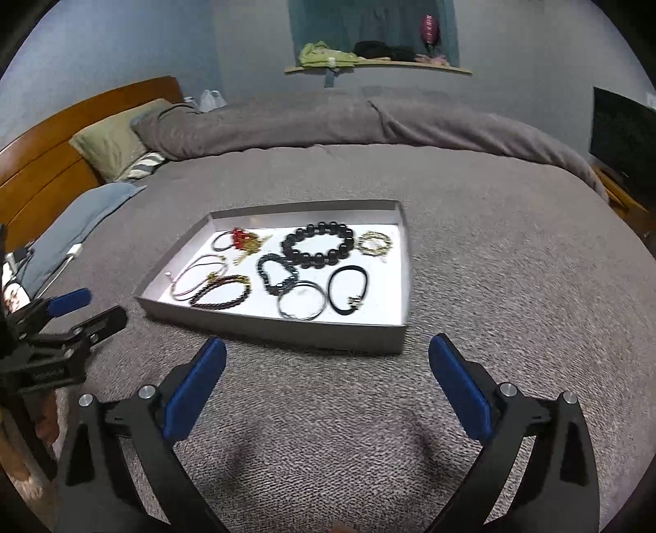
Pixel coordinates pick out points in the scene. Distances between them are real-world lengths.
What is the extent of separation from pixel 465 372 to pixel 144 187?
989 mm

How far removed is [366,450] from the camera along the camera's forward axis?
127 millimetres

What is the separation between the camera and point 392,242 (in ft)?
0.947

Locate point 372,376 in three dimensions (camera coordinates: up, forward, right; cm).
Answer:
(-7.8, 17.1, 3.4)

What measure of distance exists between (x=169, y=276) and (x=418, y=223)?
34.1cm

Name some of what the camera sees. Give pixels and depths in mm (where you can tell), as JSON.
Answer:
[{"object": "big black bead bracelet", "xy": [319, 245]}, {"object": "black hair tie", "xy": [349, 289]}, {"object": "wooden headboard", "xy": [41, 164]}, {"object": "grey tray", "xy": [287, 330], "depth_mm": 188}]

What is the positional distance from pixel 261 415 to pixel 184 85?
2212mm

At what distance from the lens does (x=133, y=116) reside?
2.707 ft

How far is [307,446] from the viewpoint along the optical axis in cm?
13.5

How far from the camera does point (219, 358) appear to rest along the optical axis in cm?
9.8

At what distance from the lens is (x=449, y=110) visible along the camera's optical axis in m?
0.577

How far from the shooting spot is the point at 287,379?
18.0 cm

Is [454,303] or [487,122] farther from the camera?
[487,122]

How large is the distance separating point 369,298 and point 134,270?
37.3 centimetres

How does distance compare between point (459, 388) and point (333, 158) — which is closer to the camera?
point (459, 388)

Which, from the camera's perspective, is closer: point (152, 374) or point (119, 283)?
point (152, 374)

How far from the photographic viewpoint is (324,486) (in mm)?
110

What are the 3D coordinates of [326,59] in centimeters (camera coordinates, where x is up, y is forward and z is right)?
(175.8, 157.2, 0.9)
